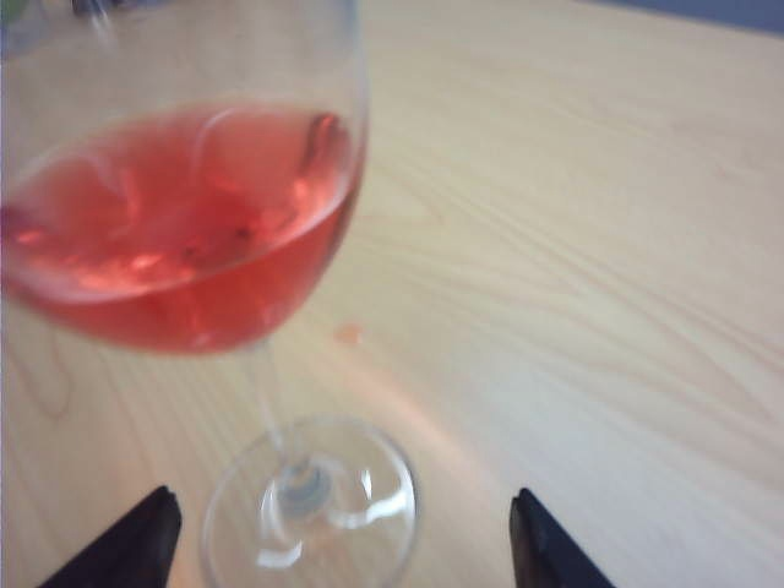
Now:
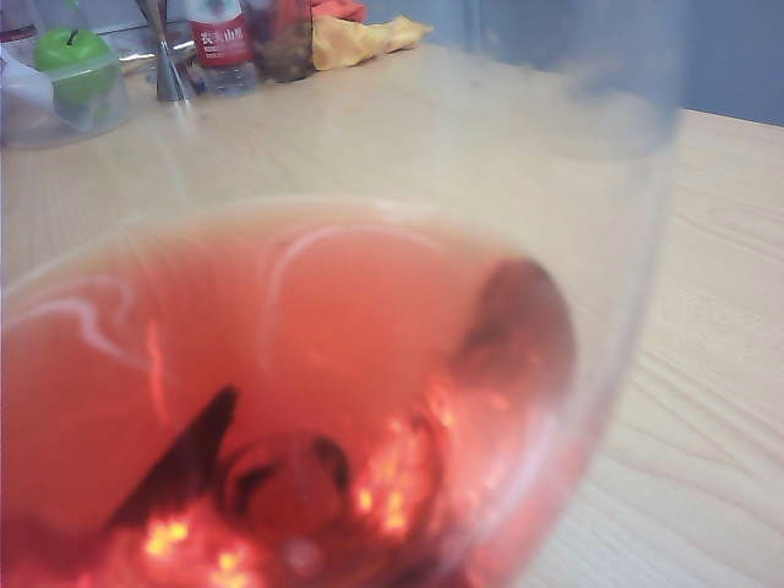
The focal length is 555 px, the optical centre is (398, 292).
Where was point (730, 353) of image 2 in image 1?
[594, 216]
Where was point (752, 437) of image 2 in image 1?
[598, 275]
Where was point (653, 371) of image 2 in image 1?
[532, 234]
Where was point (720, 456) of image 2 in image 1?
[572, 289]
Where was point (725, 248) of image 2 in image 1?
[607, 133]
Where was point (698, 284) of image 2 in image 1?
[579, 165]
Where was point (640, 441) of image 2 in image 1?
[515, 284]
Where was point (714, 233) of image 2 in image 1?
[600, 121]
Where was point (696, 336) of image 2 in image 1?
[570, 205]
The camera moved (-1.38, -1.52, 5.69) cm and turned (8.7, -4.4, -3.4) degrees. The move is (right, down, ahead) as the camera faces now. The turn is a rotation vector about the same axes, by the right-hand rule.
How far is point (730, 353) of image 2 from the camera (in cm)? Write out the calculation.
In image 1: (594, 216)
Lens distortion: small
Corrected for the turn = (594, 216) rotated by (-8.7, 4.4, 3.4) degrees = (643, 313)
Disparity in x = 643 - 730 = -87 px
Pixels from centre = 643 - 398 = 245 px
Depth = (focal length · move right - pixels from centre · move ahead) / disparity = (555 · (-1.38) - 245 · 5.69) / (-87) = (-765.9 - 1394.05) / (-87) = -2159.95 / (-87) = 24.8 cm
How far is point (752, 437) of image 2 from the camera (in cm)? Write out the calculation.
In image 1: (598, 275)
Lens distortion: small
Corrected for the turn = (598, 275) rotated by (-8.7, 4.4, 3.4) degrees = (648, 374)
Disparity in x = 648 - 752 = -104 px
Pixels from centre = 648 - 398 = 250 px
Depth = (focal length · move right - pixels from centre · move ahead) / disparity = (555 · (-1.38) - 250 · 5.69) / (-104) = (-765.9 - 1422.5) / (-104) = -2188.4 / (-104) = 21.0 cm
